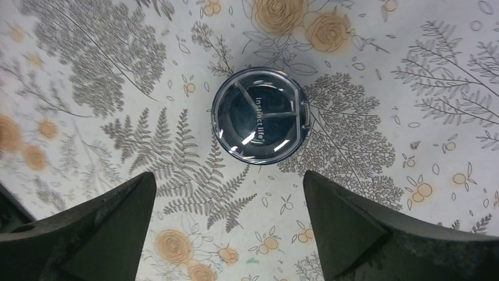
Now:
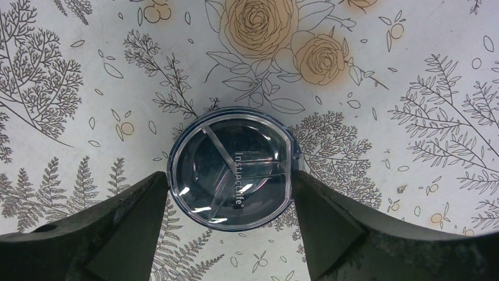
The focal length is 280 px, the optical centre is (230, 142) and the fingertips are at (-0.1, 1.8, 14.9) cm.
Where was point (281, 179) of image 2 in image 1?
[294, 123]
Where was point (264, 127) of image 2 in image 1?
[278, 81]
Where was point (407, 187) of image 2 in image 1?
[420, 144]
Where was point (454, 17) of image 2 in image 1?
out of view
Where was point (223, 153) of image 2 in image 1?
[249, 99]
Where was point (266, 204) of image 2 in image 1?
[283, 143]
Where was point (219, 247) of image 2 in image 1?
[252, 187]
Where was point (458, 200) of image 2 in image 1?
[482, 161]
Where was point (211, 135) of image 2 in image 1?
[241, 88]
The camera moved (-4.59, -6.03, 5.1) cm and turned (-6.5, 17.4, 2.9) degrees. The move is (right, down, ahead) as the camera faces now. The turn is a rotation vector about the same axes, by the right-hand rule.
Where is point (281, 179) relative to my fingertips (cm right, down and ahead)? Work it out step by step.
Same point in image 1: (294, 123)
Lens distortion: small
With the camera's turn undone = (294, 123) rotated by (6.5, -17.4, -2.9) degrees = (206, 90)
Disparity in y = 90 - 179 = -89 px
Pixels from centre = 90 - 142 = -52 px
Depth = (focal length * move down - pixels from centre * move ahead) / disparity = (280 * (-6.03) - (-52) * 5.1) / (-89) = (-1688.4 - (-265.2)) / (-89) = -1423.2 / (-89) = 16.0 cm
Right of the camera = (x - centre x) * depth / focal length = (281 - 230) * 16.0 / 280 = 2.9 cm
Down from the camera = (y - centre y) * depth / focal length = (179 - 142) * 16.0 / 280 = 2.1 cm
From the fingertips = (right, down, depth) - fingertips = (2.9, 2.1, 16.0) - (-0.1, 1.8, 14.9) = (3.0, 0.3, 1.1) cm
Would the fingertips close on that exact spot? maybe
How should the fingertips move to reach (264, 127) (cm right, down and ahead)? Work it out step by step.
Same point in image 1: (278, 81)
Lens distortion: small
With the camera's turn undone = (278, 81) rotated by (6.5, -17.4, -2.9) degrees = (188, 47)
Disparity in y = 47 - 127 = -80 px
Pixels from centre = 47 - 142 = -95 px
Depth = (focal length * move down - pixels from centre * move ahead) / disparity = (280 * (-6.03) - (-95) * 5.1) / (-80) = (-1688.4 - (-484.5)) / (-80) = -1203.9 / (-80) = 15.0 cm
Right of the camera = (x - centre x) * depth / focal length = (264 - 230) * 15.0 / 280 = 1.8 cm
Down from the camera = (y - centre y) * depth / focal length = (127 - 142) * 15.0 / 280 = -0.8 cm
From the fingertips = (right, down, depth) - fingertips = (1.8, -0.8, 15.0) - (-0.1, 1.8, 14.9) = (1.9, -2.6, 0.1) cm
Would the fingertips close on that exact spot? no
